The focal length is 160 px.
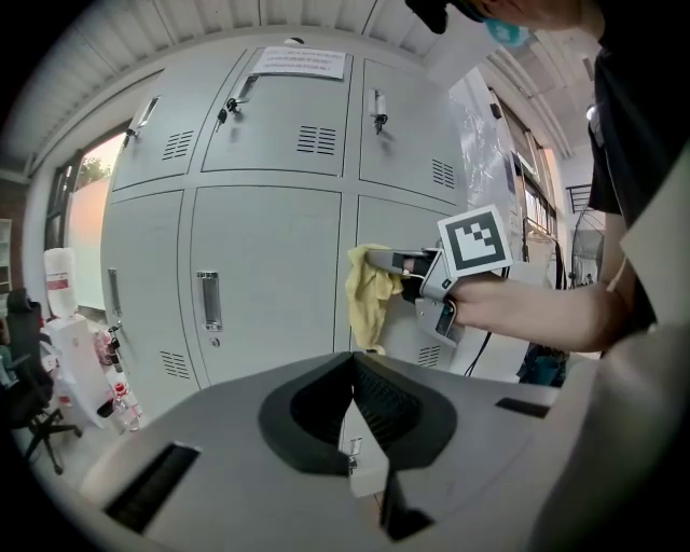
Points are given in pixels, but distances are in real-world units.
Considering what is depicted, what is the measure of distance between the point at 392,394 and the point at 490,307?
164 mm

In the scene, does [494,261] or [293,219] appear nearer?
[494,261]

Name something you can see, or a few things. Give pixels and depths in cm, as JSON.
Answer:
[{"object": "cloth", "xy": [371, 298], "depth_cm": 26.8}]

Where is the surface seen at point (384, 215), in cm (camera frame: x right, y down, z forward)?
(6.8, -11.2, 29.2)

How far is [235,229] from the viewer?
231 millimetres

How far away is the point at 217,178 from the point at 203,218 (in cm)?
7.4

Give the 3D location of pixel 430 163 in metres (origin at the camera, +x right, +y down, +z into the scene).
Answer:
(0.190, -0.257, 0.309)

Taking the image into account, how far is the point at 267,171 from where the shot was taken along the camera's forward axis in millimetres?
234

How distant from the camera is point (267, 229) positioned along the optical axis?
245mm

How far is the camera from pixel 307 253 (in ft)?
0.871

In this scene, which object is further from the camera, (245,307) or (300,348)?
(300,348)

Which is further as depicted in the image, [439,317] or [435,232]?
[435,232]

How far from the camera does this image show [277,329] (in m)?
0.264

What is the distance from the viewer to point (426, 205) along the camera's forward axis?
12.35 inches

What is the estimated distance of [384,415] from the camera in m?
0.070

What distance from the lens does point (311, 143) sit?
0.805ft

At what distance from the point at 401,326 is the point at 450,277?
0.201m

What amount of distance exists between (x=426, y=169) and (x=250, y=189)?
0.359 m
